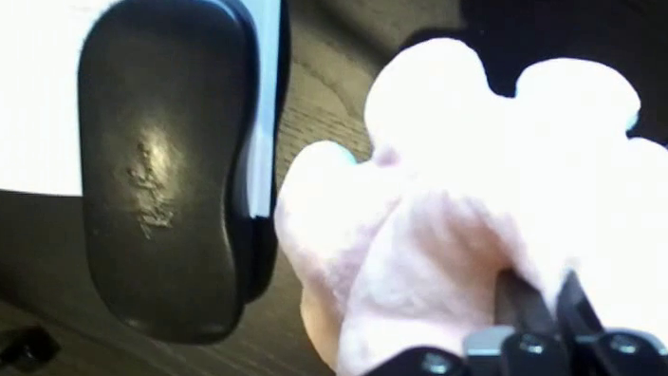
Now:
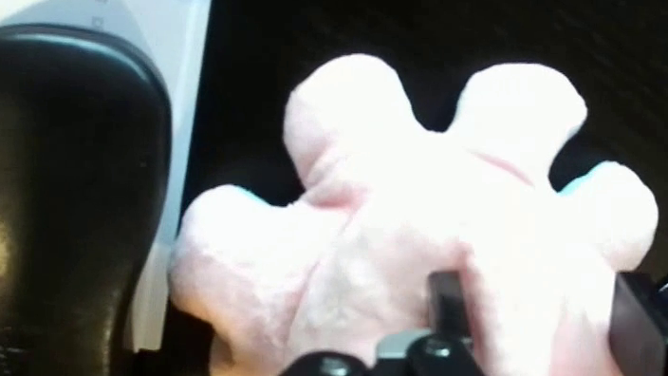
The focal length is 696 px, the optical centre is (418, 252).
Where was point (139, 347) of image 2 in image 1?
[253, 214]
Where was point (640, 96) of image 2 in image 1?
[629, 4]
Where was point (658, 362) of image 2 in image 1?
on the gripper
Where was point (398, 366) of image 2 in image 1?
on the gripper
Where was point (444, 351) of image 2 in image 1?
on the gripper
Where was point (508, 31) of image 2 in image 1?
out of view
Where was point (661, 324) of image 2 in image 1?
on the gripper
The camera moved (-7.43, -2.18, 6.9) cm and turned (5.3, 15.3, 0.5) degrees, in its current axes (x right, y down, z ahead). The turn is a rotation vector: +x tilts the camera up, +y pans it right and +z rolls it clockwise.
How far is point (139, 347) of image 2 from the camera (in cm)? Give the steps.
Match in image 1: (253, 214)
Lens distortion: small
Corrected for the turn = (253, 214) rotated by (-5.3, -15.3, -0.5) degrees = (38, 281)
Shift in x = 38 - 139 = -101 px
Pixels from centre = 38 - 418 = -380 px
Depth = (focal length * move right - pixels from centre * move ahead) / shift = (696 * (-7.43) - (-380) * 6.9) / (-101) = (-5171.28 - (-2622)) / (-101) = -2549.28 / (-101) = 25.2 cm
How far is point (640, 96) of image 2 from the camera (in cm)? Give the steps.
Match in image 1: (629, 4)
Lens distortion: small
Corrected for the turn = (629, 4) rotated by (-5.3, -15.3, -0.5) degrees = (432, 82)
Shift in x = 432 - 640 = -208 px
Pixels from centre = 432 - 418 = 14 px
Depth = (focal length * move right - pixels from centre * move ahead) / shift = (696 * (-7.43) - 14 * 6.9) / (-208) = (-5171.28 - 96.6) / (-208) = -5267.88 / (-208) = 25.3 cm
